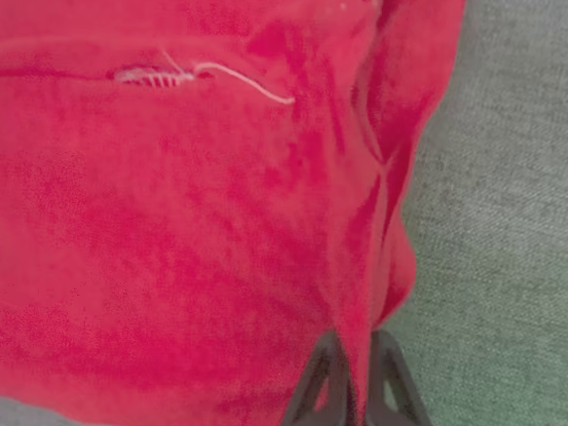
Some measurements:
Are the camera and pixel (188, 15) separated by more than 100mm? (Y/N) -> Y
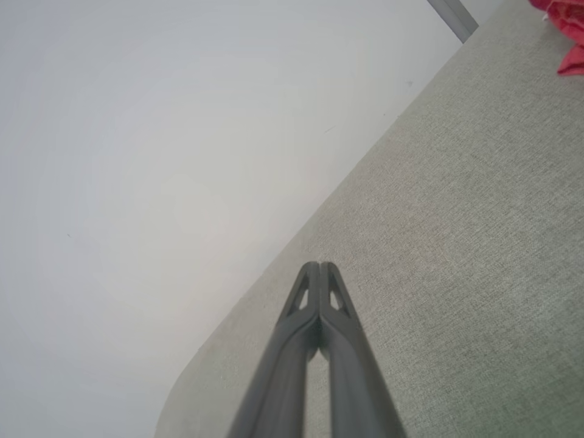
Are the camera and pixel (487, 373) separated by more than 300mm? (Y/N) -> N
